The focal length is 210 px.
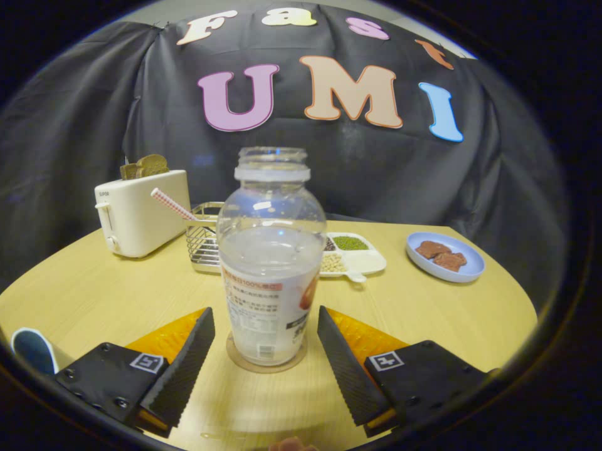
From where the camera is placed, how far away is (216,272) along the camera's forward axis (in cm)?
28.4

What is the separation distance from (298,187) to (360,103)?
2.128 feet

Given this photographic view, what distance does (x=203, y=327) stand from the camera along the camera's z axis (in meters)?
0.105

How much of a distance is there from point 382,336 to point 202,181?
760mm

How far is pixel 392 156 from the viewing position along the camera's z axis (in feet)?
1.937

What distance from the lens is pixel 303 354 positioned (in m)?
0.161

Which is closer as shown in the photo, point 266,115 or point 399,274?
point 399,274

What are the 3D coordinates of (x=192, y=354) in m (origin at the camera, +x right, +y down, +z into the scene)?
(-0.054, 0.079, 0.077)

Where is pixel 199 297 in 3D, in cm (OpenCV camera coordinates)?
(-12.8, 10.7, 22.8)

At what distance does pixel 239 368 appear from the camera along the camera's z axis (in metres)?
0.140

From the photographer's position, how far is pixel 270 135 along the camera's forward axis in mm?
603

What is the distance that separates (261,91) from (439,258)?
0.736 metres

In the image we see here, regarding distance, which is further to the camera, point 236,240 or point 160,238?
point 160,238

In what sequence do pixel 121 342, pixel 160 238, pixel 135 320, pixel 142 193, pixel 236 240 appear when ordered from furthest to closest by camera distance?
pixel 160 238 > pixel 142 193 > pixel 135 320 > pixel 121 342 > pixel 236 240

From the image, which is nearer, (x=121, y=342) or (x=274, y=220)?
(x=274, y=220)

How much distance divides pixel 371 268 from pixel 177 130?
81.8cm

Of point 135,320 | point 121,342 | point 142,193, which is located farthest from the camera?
point 142,193

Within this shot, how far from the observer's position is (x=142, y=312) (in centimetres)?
18.0

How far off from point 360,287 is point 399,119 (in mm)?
625

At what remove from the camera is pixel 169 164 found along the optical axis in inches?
26.04

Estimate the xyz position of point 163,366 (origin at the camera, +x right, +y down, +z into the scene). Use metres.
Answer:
(-0.054, 0.068, 0.050)

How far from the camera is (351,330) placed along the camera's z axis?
0.351 ft

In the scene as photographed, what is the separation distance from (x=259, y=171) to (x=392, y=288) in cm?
27.0
